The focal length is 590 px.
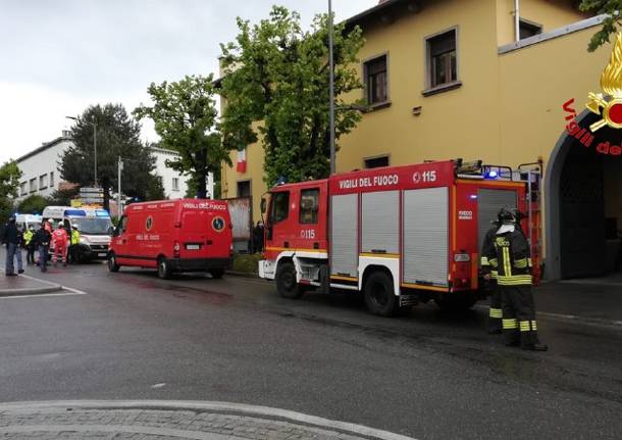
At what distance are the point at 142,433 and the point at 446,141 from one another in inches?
590

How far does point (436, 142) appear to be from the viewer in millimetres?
18016

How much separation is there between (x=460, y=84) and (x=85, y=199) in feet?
100

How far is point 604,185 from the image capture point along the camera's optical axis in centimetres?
1791

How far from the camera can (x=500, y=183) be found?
9406 mm

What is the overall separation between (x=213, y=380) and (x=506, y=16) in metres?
14.4

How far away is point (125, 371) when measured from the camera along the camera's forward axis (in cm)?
623

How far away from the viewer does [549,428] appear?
14.6ft

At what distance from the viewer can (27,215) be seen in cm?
4350

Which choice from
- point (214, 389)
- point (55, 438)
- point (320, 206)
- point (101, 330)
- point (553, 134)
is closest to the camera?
point (55, 438)

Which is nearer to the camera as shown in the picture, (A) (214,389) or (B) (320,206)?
(A) (214,389)

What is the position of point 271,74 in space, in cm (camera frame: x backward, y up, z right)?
(-1794, 440, -119)

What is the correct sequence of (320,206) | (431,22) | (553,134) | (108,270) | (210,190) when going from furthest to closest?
(210,190) → (108,270) → (431,22) → (553,134) → (320,206)

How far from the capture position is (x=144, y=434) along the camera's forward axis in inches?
166

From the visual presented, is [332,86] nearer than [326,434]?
No

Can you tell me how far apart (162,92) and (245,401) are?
19857 mm

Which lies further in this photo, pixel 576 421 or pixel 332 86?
pixel 332 86

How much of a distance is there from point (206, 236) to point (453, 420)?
1363 centimetres

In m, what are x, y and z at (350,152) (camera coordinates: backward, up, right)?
(-21.42, 2.43, 1.42)

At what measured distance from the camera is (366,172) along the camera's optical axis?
10477 mm

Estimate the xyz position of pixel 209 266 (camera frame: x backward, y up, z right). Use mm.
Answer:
(-17547, -1386, -2998)

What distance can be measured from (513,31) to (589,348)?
38.3 ft

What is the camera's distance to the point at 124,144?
59.8m
